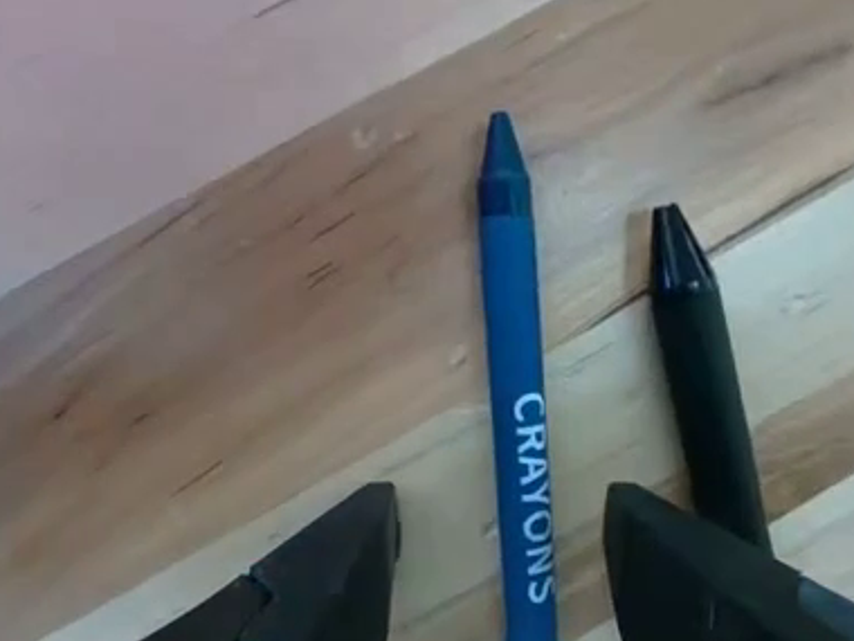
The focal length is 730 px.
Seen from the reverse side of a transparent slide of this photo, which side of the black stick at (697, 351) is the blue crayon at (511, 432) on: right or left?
right

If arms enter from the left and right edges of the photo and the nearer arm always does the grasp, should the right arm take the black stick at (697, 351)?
yes

